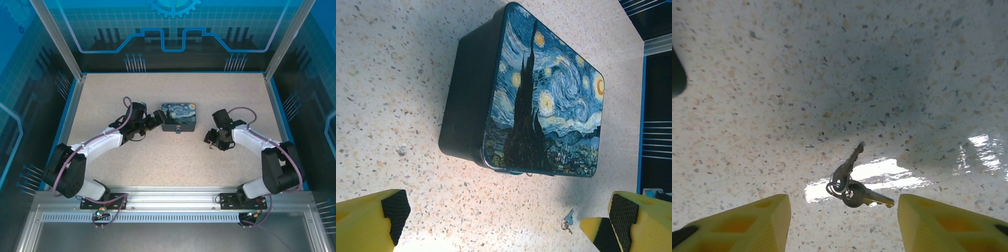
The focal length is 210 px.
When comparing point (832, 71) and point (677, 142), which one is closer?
point (832, 71)

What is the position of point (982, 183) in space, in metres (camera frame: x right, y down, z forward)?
(0.071, 0.028, 0.102)

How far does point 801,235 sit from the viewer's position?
0.475ft

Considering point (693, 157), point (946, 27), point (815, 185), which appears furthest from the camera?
point (693, 157)

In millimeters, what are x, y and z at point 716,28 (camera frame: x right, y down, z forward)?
(-69, -55, 113)

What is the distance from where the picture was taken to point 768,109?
121 millimetres

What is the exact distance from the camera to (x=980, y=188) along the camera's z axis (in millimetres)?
103

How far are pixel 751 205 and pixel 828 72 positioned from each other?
7.0 cm

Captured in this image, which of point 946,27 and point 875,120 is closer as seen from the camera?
point 946,27

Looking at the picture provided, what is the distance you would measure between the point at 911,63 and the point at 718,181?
150 millimetres

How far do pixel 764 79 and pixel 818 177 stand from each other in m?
0.066

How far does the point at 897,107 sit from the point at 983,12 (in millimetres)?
50

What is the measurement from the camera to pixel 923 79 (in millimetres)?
95

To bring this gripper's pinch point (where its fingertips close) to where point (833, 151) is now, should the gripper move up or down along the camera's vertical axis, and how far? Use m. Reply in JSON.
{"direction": "up", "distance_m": 0.021}

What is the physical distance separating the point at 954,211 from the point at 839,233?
85 millimetres

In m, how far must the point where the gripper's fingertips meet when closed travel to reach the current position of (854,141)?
0.034

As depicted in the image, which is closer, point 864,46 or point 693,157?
point 864,46

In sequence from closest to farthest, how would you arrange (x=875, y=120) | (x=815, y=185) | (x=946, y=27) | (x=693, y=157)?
(x=946, y=27) < (x=875, y=120) < (x=815, y=185) < (x=693, y=157)

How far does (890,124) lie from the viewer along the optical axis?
0.105 meters

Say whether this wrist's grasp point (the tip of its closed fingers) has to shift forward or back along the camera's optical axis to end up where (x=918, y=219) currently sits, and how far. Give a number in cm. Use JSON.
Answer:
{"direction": "back", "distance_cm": 2.3}

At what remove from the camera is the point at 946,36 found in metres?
0.087

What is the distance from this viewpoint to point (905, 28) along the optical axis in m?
0.090

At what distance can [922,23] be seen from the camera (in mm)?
88

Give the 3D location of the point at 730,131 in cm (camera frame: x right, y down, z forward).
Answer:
(-7.2, 0.2, 13.3)

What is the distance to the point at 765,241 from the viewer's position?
0.219 ft

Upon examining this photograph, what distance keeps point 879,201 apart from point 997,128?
71mm

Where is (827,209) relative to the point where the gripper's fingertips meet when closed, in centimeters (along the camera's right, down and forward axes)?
(-0.9, 1.8, 3.9)
